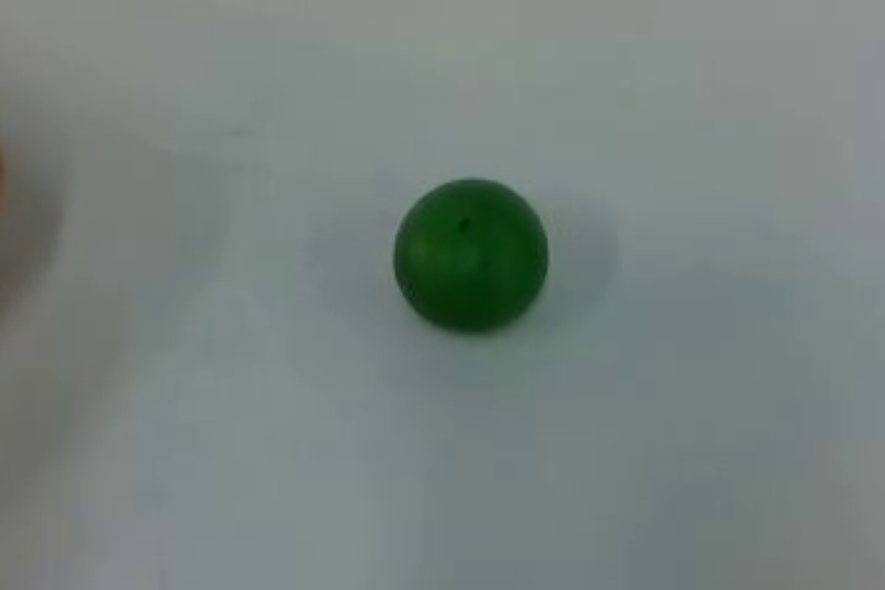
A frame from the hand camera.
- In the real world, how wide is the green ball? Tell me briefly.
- I'd say 0.044 m.
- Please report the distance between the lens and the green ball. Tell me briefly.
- Looks like 0.423 m.
